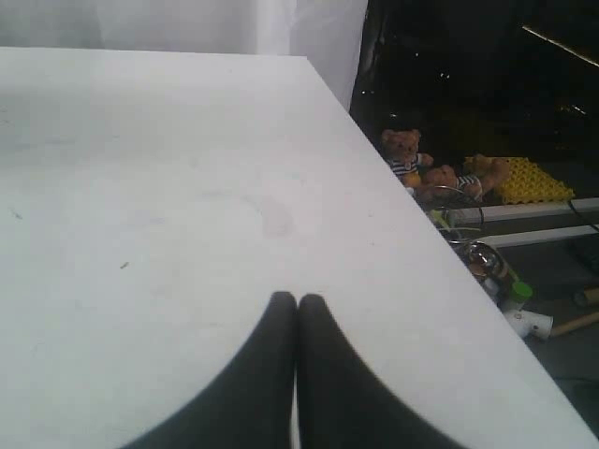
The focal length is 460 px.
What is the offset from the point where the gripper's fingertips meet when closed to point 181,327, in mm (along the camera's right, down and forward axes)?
(-75, 48, 179)

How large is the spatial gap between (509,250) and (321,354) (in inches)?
61.45

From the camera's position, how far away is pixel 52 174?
41.1cm

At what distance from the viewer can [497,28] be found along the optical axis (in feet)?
7.835

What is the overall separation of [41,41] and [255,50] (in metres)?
0.331

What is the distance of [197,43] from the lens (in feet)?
2.539

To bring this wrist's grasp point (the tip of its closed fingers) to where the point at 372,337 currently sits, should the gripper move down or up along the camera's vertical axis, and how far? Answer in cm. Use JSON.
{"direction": "down", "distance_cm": 5.7}

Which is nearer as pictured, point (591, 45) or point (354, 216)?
point (354, 216)

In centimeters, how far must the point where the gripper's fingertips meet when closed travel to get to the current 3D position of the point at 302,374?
2.6

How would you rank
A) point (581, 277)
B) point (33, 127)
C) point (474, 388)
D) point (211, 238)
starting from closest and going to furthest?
point (474, 388) → point (211, 238) → point (33, 127) → point (581, 277)

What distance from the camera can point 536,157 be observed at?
82.37 inches

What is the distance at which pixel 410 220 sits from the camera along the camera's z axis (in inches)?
16.47

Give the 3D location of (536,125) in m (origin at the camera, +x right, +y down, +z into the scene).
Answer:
(1.226, -0.408, 2.397)

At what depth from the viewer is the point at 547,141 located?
2.265 m

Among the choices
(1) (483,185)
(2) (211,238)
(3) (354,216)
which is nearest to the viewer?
(2) (211,238)

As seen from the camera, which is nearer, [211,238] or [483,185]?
[211,238]

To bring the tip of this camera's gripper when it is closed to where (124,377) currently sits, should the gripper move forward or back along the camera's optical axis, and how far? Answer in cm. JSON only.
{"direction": "forward", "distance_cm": 14.8}

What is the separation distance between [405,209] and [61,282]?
29.0 cm

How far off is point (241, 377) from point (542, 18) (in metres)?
2.862

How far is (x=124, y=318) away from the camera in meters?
0.300

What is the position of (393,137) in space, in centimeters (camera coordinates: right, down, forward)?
(32.6, -23.1, 158.7)

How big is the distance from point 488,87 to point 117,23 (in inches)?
90.03

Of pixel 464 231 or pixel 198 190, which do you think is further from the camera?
pixel 464 231

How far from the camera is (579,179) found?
6.716ft

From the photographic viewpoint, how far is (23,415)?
0.803 ft

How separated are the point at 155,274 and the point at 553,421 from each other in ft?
0.890

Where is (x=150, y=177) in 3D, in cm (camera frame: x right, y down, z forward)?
(-13.7, -2.6, 42.6)
